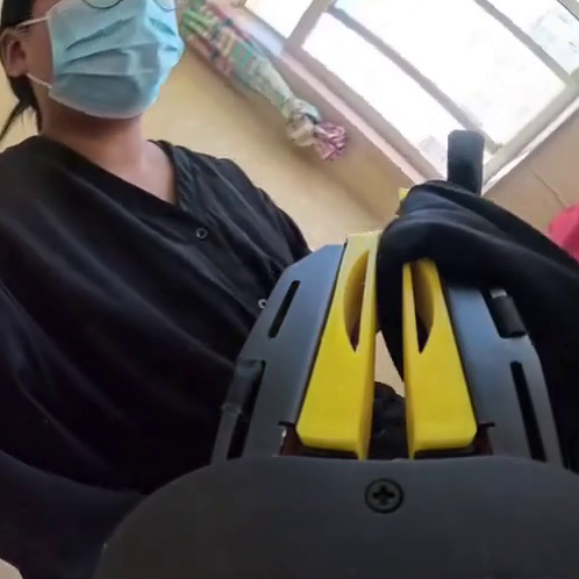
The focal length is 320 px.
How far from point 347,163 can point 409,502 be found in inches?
76.44

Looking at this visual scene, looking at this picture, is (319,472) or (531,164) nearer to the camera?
(319,472)

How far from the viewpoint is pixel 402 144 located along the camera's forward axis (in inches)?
65.15

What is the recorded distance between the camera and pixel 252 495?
0.171 feet

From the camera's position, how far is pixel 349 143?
1732 millimetres

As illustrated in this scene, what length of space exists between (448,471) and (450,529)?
10 millimetres

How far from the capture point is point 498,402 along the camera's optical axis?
2.26 inches

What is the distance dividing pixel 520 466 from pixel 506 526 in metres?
0.011

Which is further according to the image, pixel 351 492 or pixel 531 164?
pixel 531 164

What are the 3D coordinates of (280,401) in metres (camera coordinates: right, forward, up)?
(-0.003, 0.071, -0.025)

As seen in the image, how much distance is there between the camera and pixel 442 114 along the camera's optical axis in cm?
148.6

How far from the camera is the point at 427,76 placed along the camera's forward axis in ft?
4.766

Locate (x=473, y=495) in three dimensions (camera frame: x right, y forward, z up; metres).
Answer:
(0.027, 0.042, -0.035)

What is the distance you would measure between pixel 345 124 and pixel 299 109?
0.283 metres

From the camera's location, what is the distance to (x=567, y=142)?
1.009 meters

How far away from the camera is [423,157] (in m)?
1.613

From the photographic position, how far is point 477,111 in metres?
1.374

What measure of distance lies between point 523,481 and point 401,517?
0.022 meters

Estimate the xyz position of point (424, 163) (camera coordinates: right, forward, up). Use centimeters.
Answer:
(74.2, 162.2, 71.2)

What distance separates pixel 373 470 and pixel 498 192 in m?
1.737

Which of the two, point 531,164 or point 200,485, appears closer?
point 200,485
